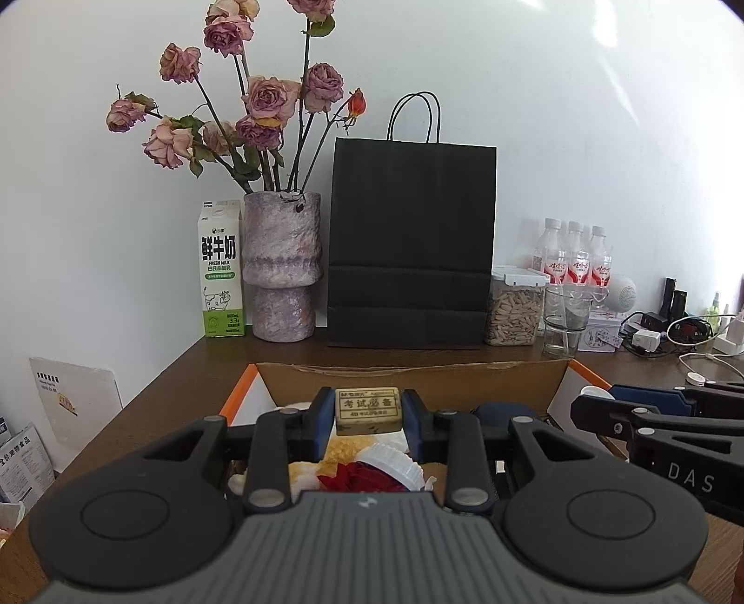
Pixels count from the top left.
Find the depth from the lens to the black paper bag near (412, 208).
Approx. 501 millimetres.
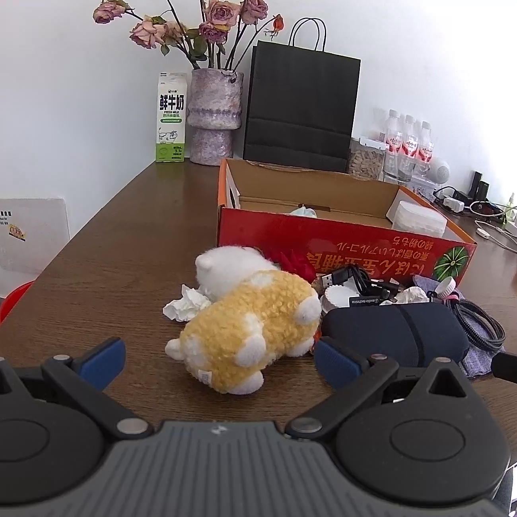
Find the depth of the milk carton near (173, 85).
Approx. 605 millimetres.
